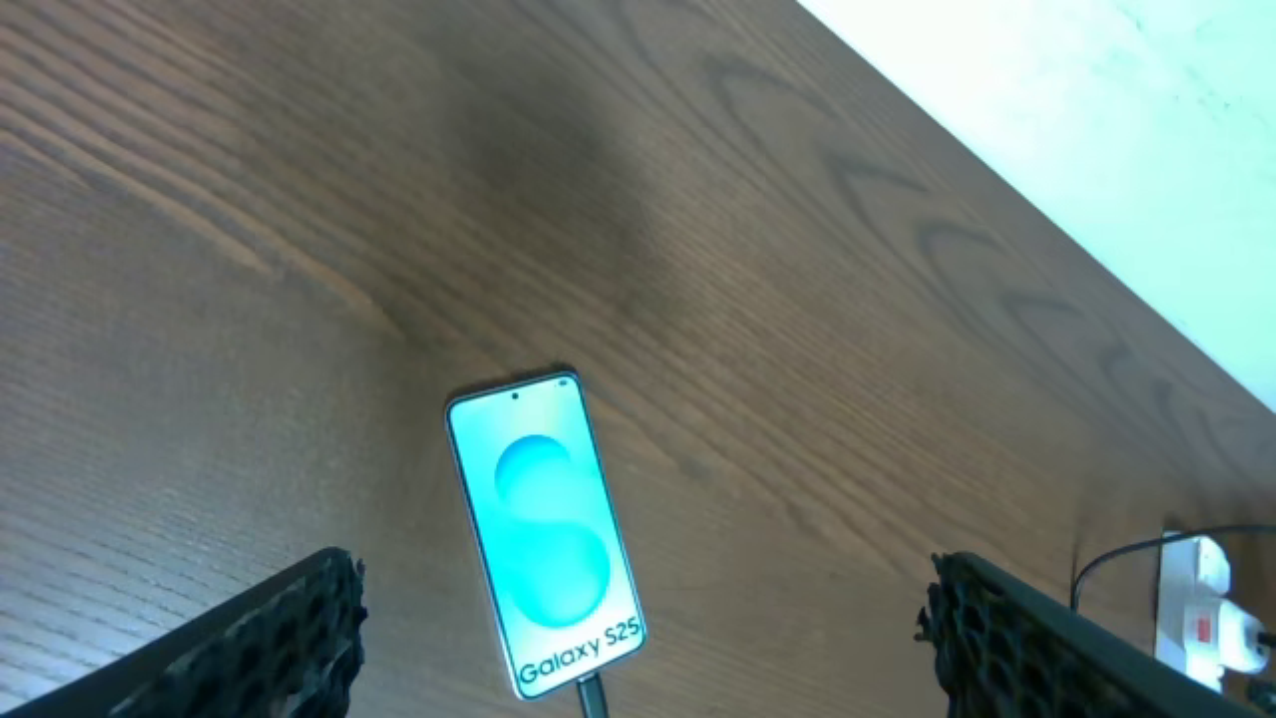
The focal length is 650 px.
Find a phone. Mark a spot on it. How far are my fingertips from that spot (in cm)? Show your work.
Where the fingertips would meet: at (637, 589), depth ≈ 9.5 cm
Phone: at (529, 467), depth ≈ 31.6 cm
Ahead = object depth - fingertip depth = 31.6 - 9.5 = 22.1 cm
Right of the fingertips ≈ -5.5 cm
Down from the fingertips ≈ 1.9 cm
Straight-line distance = √(ahead² + right² + down²) = √(22.1² + (-5.5)² + 1.9²) = 22.9 cm
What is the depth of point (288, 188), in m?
0.295
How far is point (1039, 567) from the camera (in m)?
0.492
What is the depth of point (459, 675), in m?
0.295
